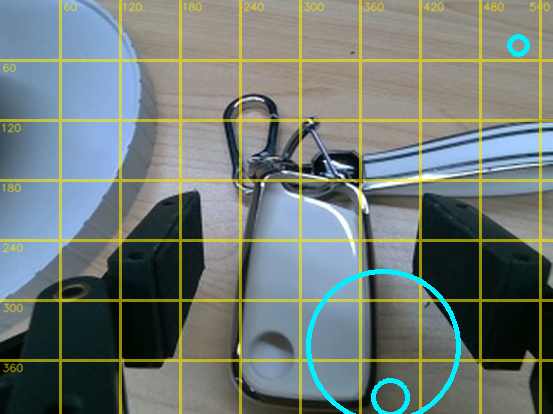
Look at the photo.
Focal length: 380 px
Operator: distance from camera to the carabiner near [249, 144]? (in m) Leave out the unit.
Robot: 0.146
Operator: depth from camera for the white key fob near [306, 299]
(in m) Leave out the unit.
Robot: 0.108
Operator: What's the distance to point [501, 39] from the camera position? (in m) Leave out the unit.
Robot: 0.162
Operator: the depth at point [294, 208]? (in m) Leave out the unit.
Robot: 0.118
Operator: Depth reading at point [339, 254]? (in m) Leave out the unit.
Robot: 0.112
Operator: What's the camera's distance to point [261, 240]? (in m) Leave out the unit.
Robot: 0.114
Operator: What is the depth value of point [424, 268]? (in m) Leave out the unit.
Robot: 0.093
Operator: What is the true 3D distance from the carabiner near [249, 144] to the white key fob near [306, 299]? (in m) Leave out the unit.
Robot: 0.067
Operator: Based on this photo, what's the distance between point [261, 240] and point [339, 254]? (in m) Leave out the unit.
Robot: 0.024
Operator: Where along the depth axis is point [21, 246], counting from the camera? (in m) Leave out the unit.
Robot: 0.120
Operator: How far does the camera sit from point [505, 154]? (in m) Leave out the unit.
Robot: 0.116
